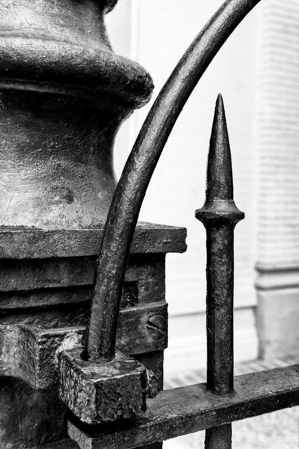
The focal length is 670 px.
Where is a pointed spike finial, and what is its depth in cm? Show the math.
Pixel: (219, 175)
Opposite edges: (218, 222), (219, 93)
Span in pixels = √((219 - 218)² + (222 - 93)²) = 129 px
Real span ≈ 10.5 cm
Distance from the camera = focal length × real span / span in pixels = 670 × 10.5 / 129 = 54.5 cm
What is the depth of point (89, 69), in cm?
51.7
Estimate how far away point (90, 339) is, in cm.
46.1
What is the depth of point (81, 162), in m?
0.56
